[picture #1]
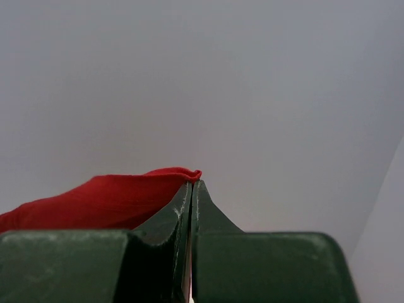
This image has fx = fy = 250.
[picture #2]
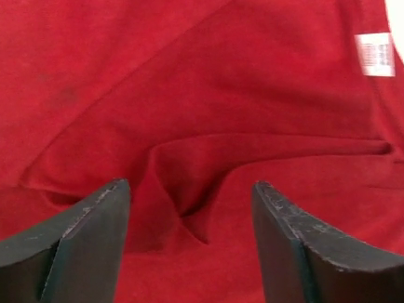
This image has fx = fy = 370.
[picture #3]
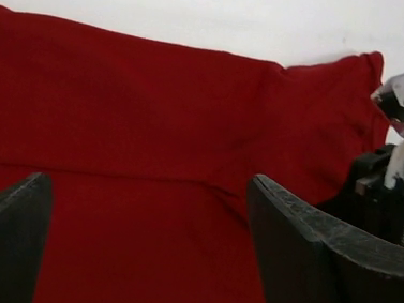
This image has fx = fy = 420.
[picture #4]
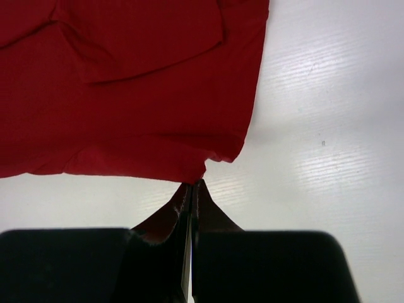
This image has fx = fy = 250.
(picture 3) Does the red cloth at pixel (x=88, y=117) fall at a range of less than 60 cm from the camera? Yes
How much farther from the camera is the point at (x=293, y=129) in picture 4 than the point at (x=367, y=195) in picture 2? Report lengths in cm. 4.6
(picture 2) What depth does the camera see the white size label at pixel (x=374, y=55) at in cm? 22.3
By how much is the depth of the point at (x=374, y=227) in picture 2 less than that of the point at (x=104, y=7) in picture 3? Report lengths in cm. 14.0
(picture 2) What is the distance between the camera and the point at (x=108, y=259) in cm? 12.1
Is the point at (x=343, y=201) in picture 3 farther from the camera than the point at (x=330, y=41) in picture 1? No
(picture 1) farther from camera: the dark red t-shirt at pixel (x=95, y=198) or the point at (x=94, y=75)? point at (x=94, y=75)
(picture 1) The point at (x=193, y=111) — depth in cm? 55.6
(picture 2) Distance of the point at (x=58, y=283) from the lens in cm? 8.1
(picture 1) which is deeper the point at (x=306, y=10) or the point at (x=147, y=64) point at (x=147, y=64)
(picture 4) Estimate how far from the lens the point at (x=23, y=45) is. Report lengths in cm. 32.3
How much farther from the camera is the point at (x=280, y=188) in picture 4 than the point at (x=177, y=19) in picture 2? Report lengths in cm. 10.4
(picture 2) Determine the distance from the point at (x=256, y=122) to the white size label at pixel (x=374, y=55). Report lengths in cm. 8.7
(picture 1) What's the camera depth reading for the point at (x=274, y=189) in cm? 62.0
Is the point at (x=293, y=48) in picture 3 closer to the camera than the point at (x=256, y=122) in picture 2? No
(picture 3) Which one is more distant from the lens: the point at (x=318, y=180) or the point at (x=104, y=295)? point at (x=318, y=180)
